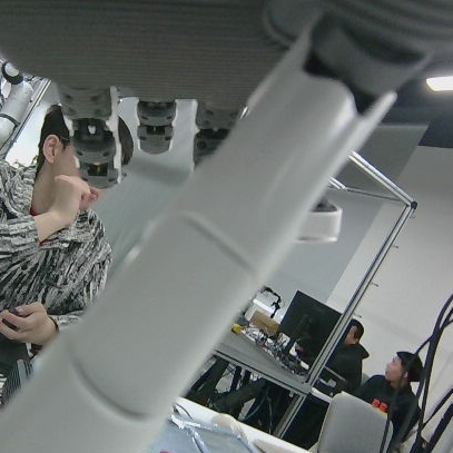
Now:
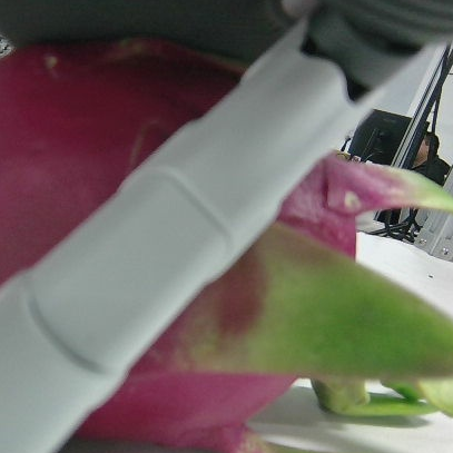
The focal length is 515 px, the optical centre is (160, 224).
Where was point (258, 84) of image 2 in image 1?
moved
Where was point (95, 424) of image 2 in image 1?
out of view
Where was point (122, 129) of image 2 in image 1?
out of view
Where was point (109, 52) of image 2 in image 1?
out of view
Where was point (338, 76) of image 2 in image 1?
moved
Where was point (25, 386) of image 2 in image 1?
out of view
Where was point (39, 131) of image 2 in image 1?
out of view
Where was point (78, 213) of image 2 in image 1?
out of view
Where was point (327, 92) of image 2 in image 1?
moved
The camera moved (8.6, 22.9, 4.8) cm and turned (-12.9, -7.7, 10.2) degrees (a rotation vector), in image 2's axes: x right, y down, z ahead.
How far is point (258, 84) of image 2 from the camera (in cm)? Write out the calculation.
In image 1: it moved, so can't triangulate
Estimated depth ~ 7.1 cm
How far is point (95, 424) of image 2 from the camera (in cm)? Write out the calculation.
In image 1: out of view, so can't triangulate
Estimated depth ~ 11.7 cm
